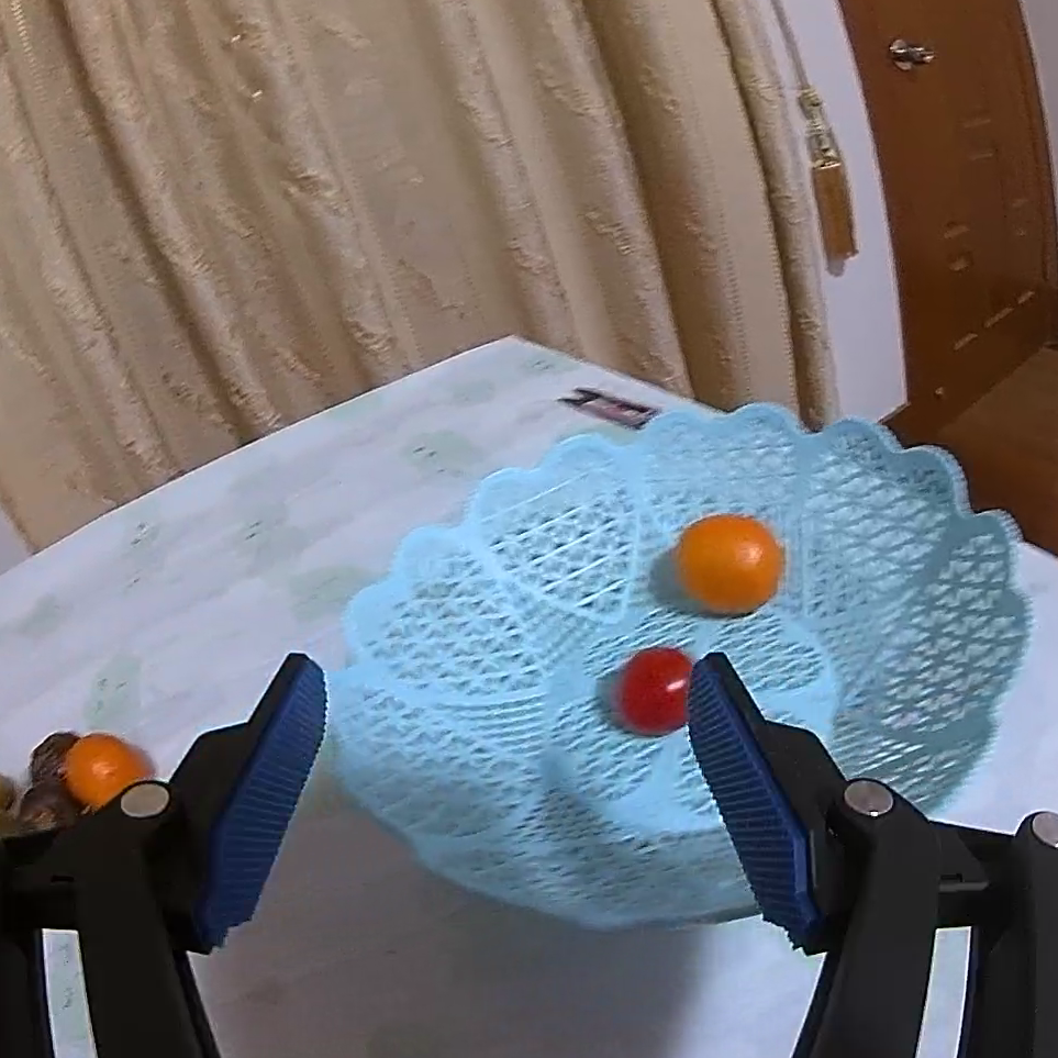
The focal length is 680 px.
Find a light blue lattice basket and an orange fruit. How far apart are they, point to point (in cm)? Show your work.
Light blue lattice basket: pixel (474, 734), depth ≈ 22.1 cm
Orange fruit: pixel (724, 560), depth ≈ 23.1 cm
Offset across the image ≈ 10.6 cm
Depth offset = 23.1 - 22.1 = 1.0 cm
Distance = sqrt(offset across the image^2 + depth offset^2) = sqrt(10.6^2 + 1.0^2) = 10.6 cm
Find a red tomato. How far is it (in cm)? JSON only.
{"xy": [657, 679], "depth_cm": 20.1}
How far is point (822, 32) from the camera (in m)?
0.966
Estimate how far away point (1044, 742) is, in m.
0.146
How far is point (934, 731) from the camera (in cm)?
14.4
